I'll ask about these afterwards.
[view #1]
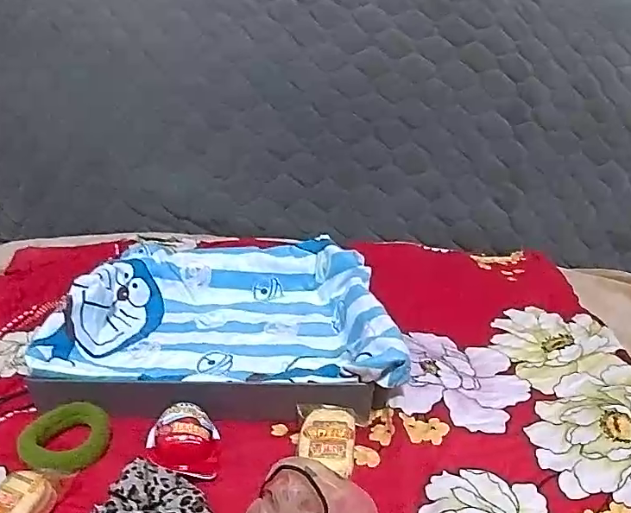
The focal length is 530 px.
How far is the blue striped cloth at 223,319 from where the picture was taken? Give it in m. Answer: Approximately 0.566 m.
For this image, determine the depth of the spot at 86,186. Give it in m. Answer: It's 0.842 m away.
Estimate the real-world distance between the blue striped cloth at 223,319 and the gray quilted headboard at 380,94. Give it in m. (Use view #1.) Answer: Roughly 0.465 m.
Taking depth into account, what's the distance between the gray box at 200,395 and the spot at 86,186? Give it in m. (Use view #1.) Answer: About 0.576 m.
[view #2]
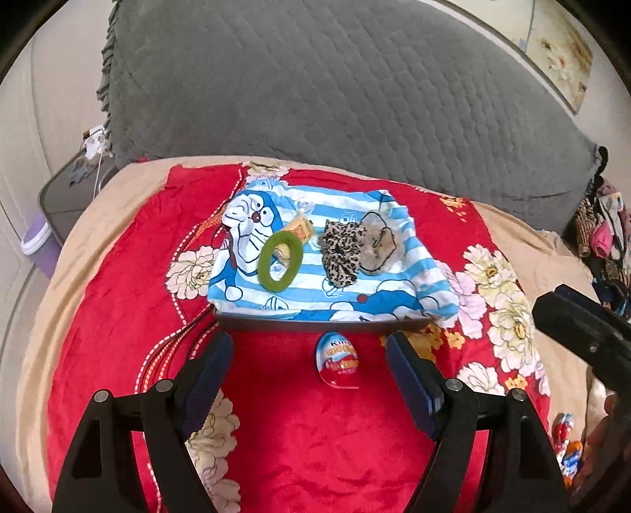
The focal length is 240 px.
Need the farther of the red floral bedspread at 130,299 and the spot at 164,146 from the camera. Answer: My answer is the spot at 164,146.
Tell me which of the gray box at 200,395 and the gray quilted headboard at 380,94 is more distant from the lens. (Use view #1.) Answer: The gray quilted headboard is further.
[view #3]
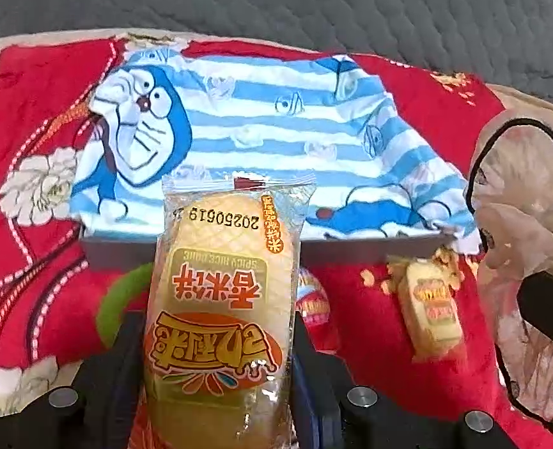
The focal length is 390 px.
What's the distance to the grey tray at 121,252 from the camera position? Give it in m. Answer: Close to 0.270 m.
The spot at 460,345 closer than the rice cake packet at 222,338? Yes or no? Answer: no
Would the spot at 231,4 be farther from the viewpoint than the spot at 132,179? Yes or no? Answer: yes
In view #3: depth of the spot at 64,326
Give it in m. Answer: Depth: 0.241 m.
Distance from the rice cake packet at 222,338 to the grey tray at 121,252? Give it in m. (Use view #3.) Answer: I'd say 0.199 m.
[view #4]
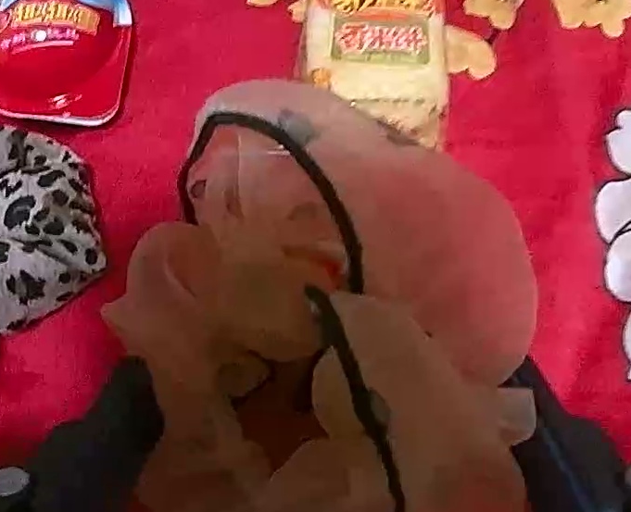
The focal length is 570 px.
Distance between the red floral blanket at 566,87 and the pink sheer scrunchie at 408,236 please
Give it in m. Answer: approx 0.108 m
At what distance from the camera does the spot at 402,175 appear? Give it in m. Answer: Estimated at 0.087 m.
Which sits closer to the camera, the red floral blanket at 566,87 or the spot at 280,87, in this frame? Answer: I'd say the spot at 280,87.
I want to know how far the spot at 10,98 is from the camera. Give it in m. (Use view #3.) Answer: It's roughly 0.379 m from the lens.
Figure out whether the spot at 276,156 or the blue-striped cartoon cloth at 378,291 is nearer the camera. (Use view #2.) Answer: The blue-striped cartoon cloth at 378,291 is in front.
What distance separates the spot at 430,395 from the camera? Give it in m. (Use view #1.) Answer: Roughly 0.424 m.
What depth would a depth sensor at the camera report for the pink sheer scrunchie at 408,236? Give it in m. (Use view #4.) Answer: Approximately 0.086 m.
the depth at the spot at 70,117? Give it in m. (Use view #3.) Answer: Looks like 0.365 m.
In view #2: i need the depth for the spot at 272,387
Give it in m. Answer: The camera is 0.266 m from the spot at 272,387.
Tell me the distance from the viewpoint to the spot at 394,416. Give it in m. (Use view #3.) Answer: It's about 0.075 m away.
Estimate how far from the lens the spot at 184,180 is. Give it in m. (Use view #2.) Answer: Roughly 0.464 m.
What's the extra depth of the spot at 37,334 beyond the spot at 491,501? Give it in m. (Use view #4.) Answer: Roughly 0.058 m.
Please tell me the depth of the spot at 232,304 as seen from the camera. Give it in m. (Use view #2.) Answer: About 0.286 m from the camera.
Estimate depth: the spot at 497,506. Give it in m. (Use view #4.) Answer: Approximately 0.079 m.
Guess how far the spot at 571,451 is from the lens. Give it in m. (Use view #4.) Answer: The depth is 0.077 m.
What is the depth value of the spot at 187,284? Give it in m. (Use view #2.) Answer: 0.316 m.
